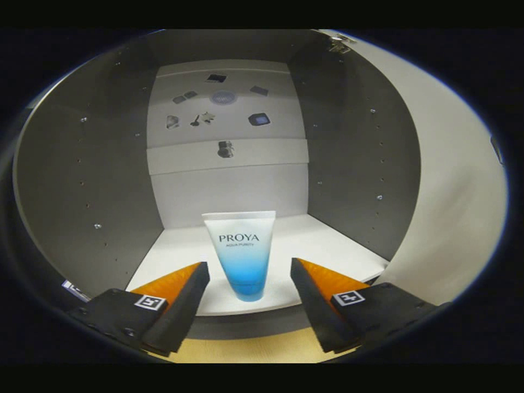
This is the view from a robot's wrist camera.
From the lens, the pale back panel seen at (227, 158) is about 40 centimeters away.
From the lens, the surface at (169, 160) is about 36 centimeters away.
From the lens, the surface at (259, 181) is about 43 centimeters away.
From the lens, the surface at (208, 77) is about 34 centimeters away.
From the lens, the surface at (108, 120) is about 17 centimeters away.
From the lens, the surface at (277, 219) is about 42 centimeters away.
